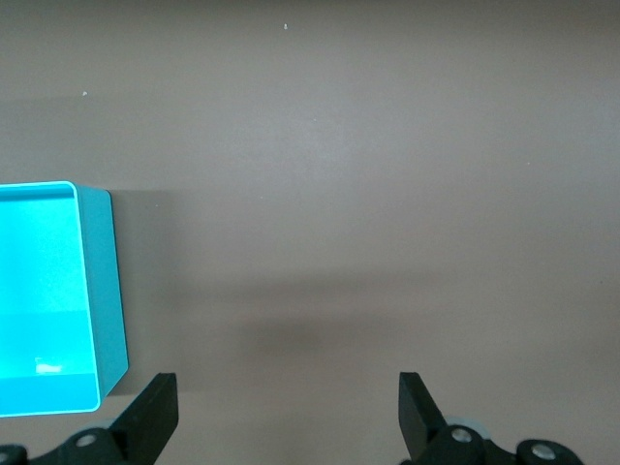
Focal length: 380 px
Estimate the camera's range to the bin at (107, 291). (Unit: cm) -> 55.9cm
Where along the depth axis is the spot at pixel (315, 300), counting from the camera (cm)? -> 61.1cm
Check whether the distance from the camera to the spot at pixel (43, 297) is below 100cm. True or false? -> True
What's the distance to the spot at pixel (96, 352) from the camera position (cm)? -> 52.0cm
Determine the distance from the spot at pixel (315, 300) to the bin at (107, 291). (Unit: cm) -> 31.7cm
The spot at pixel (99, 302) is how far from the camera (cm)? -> 53.3cm
